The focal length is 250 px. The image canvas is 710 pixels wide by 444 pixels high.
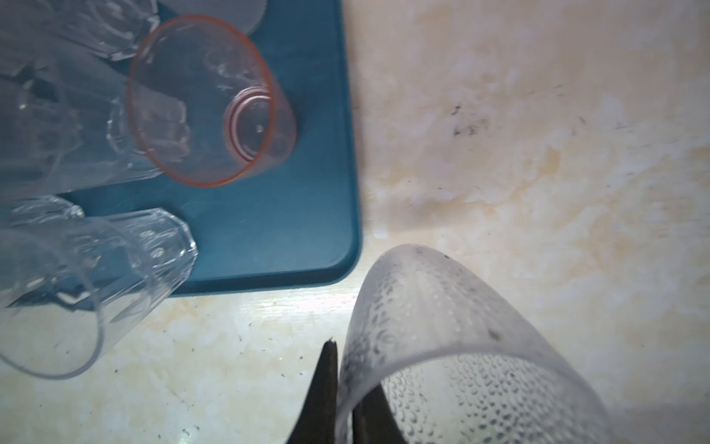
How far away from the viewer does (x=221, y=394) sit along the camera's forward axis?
0.241 m

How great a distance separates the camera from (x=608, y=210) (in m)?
0.186

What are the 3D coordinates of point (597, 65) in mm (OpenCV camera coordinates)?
(177, -94, 174)

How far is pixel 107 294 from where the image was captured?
0.136 m

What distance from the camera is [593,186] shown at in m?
0.185

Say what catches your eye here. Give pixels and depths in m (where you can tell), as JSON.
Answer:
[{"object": "dimpled clear plastic tumbler", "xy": [461, 346]}, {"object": "dark teal tray", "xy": [288, 230], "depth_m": 0.206}]

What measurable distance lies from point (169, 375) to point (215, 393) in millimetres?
48

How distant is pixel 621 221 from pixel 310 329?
25.7 cm

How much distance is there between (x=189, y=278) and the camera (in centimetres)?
22.2

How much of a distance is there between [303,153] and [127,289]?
138 mm

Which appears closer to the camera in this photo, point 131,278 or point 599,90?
point 131,278

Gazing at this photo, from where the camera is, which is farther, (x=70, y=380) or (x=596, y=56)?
(x=70, y=380)

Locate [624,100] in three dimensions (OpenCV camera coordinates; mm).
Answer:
(197, -72, 175)

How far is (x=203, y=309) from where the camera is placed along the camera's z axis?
230 mm

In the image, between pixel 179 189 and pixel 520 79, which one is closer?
pixel 520 79

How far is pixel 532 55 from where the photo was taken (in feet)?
0.579

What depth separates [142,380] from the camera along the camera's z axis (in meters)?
0.248

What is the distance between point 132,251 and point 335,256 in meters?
0.138
